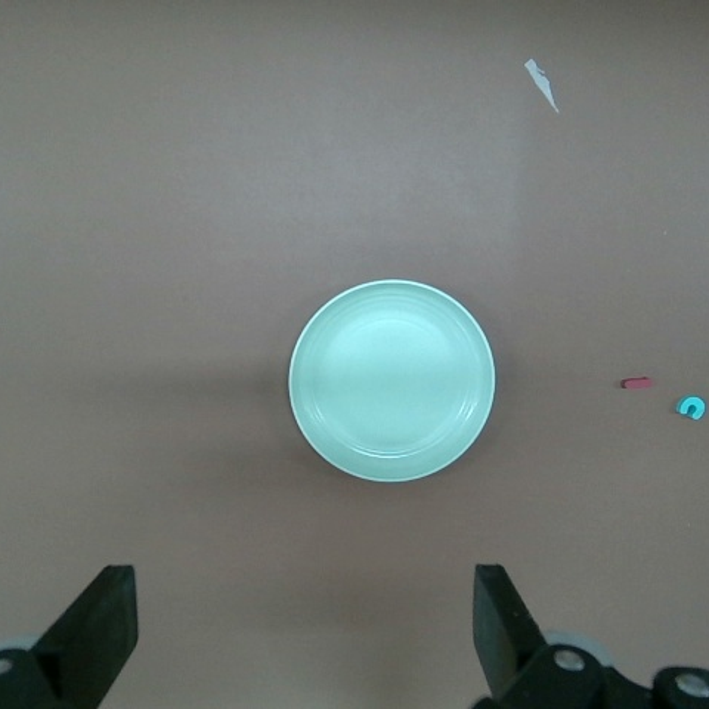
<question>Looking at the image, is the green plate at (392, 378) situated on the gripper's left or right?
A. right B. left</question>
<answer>A</answer>
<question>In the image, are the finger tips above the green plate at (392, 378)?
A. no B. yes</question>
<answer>A</answer>
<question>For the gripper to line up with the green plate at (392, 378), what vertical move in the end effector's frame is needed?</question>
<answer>0.9cm up.</answer>
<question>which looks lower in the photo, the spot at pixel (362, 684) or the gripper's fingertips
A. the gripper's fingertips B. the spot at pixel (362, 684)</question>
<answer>B</answer>
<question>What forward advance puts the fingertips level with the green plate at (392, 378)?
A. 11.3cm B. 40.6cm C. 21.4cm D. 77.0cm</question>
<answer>B</answer>
